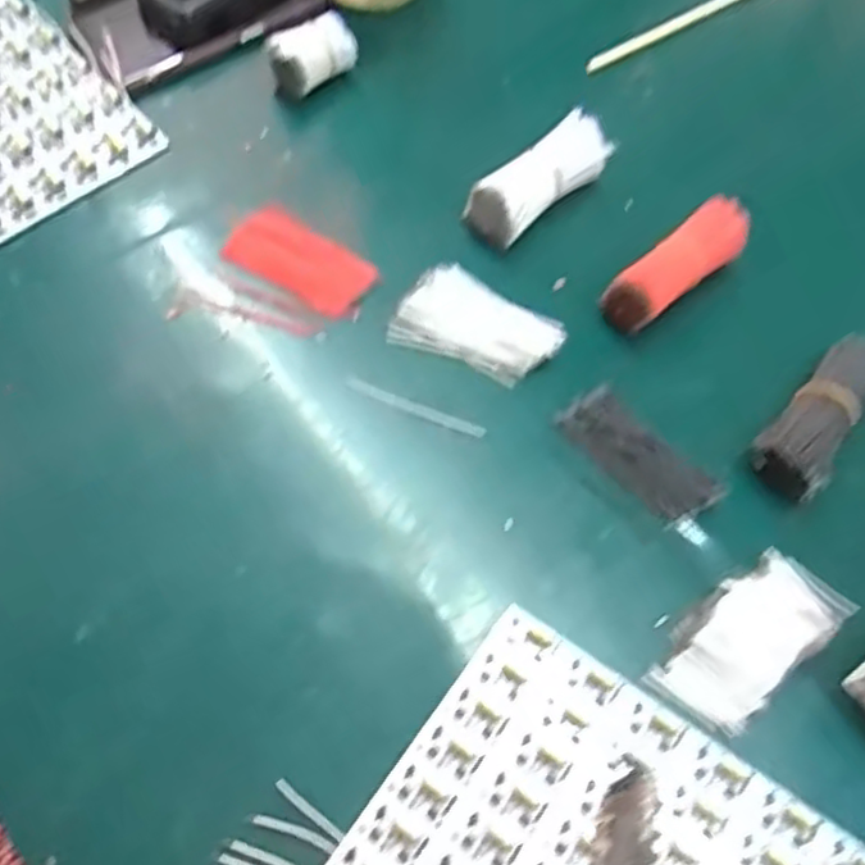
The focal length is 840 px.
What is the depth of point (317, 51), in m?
0.524
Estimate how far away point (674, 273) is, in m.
0.468
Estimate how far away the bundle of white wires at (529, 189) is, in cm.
50.3
